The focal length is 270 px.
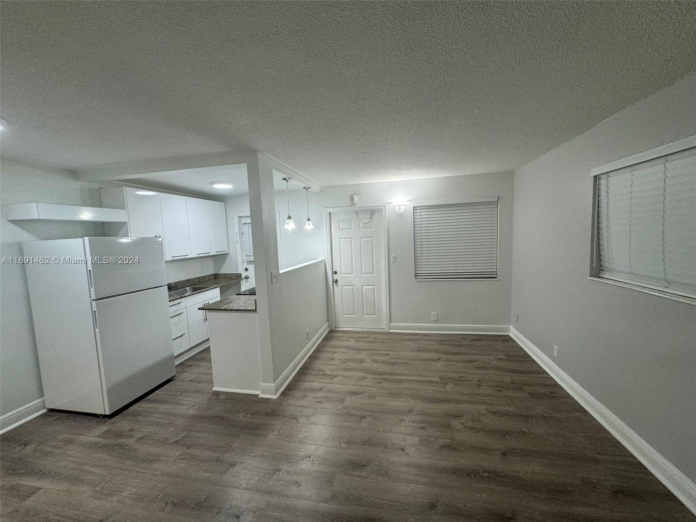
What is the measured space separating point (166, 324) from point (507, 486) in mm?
3486

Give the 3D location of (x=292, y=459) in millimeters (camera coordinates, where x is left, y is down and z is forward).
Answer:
(406, 1462, 1956)

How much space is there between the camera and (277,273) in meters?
2.85

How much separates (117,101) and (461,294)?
14.2 feet

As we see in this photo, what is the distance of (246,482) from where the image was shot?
1780 mm

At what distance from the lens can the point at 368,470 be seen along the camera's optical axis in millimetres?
1841

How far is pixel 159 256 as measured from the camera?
9.99 ft

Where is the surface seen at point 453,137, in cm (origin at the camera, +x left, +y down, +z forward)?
(-92, -108, 232)

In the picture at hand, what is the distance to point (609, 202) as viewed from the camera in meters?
2.19

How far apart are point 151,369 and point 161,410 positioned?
52 centimetres

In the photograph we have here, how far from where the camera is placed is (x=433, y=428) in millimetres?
2211

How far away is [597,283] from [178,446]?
3727 mm

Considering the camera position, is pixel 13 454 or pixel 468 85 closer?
pixel 468 85

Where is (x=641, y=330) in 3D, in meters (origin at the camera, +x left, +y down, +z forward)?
(-2.05, 0.48, 1.85)

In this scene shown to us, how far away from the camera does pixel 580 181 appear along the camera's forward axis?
244cm

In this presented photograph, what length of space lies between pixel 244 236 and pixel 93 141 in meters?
2.83

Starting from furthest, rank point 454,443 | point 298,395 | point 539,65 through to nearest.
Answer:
point 298,395 > point 454,443 > point 539,65

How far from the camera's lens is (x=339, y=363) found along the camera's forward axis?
3414 millimetres

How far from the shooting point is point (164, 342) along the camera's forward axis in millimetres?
3055

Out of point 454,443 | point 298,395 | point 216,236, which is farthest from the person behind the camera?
point 216,236

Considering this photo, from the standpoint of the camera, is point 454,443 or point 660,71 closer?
point 660,71

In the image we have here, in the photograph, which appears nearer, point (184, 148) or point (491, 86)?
point (491, 86)

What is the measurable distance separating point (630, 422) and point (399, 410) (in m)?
1.68
